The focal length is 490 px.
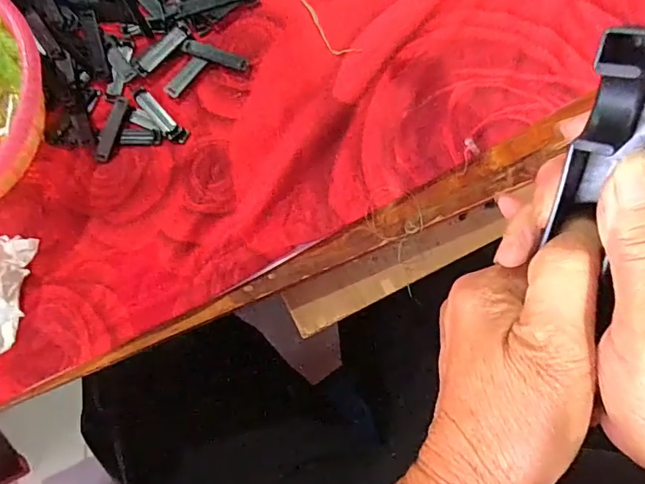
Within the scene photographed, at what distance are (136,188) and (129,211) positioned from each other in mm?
16

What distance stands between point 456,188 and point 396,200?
4.1 centimetres

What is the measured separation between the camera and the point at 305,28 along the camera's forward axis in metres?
0.340

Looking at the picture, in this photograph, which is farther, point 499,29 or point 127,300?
point 499,29

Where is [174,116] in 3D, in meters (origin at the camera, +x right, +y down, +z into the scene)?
(-0.099, -0.084, 0.324)

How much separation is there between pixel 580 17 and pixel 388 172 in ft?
0.587

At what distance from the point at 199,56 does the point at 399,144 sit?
150 millimetres

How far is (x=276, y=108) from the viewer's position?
1.074 ft

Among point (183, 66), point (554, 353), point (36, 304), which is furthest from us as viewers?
point (183, 66)

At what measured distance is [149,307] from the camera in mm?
296

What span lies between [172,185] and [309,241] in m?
0.097

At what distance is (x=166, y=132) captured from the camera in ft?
1.049

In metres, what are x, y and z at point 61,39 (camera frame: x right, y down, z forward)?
(-0.176, -0.136, 0.324)

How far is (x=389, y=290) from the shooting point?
0.325 meters

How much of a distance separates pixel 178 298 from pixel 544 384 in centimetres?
20.7

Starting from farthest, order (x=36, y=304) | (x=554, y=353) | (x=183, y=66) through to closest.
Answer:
(x=183, y=66), (x=36, y=304), (x=554, y=353)

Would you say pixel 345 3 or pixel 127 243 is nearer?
pixel 127 243

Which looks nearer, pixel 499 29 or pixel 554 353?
pixel 554 353

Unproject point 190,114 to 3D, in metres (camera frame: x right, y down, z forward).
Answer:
(-0.089, -0.086, 0.326)

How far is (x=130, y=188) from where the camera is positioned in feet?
1.018

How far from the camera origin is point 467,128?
0.327 meters

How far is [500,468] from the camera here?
0.587ft

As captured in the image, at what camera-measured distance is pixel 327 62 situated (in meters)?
0.334
